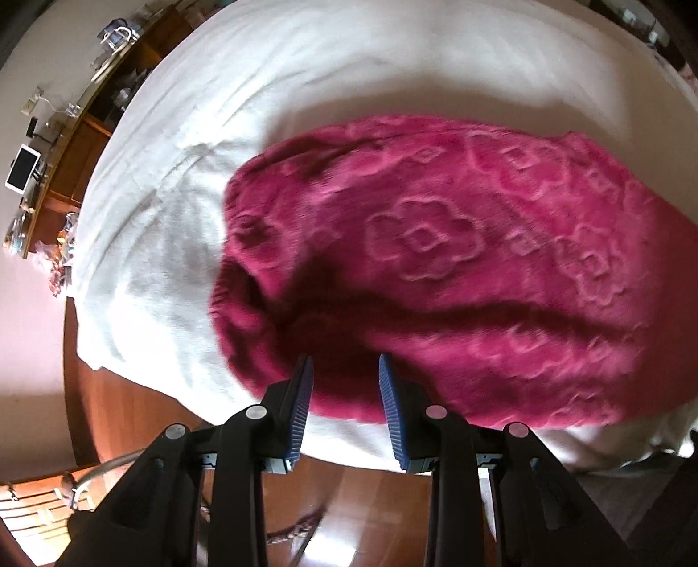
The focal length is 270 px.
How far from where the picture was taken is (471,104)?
0.219 m

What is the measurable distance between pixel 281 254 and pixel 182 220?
19.5 centimetres

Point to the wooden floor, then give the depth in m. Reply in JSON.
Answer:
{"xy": [349, 508], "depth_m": 0.735}

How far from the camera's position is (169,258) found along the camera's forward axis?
283 millimetres

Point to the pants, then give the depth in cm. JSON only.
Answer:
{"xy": [438, 263], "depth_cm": 19.4}

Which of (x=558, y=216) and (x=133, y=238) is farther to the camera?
(x=133, y=238)

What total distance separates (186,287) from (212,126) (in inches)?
8.92

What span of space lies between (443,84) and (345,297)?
25.6 centimetres

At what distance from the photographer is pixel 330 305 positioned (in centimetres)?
20.4

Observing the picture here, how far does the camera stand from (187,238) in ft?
0.943

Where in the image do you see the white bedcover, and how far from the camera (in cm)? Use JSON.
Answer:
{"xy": [304, 76], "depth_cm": 26.6}

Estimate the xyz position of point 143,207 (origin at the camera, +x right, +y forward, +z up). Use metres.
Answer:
(-0.300, 0.304, 0.114)

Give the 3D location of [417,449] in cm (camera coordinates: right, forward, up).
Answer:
(2.0, 6.5, -4.7)

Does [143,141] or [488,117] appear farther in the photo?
[143,141]

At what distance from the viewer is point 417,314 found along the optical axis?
190 millimetres

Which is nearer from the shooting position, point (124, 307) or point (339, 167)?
point (339, 167)

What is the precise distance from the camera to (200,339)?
26.2 centimetres

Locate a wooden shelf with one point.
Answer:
(59,143)

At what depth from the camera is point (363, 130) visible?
209 mm

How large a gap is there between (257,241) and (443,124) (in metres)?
0.177

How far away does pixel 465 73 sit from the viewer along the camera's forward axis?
0.225 metres
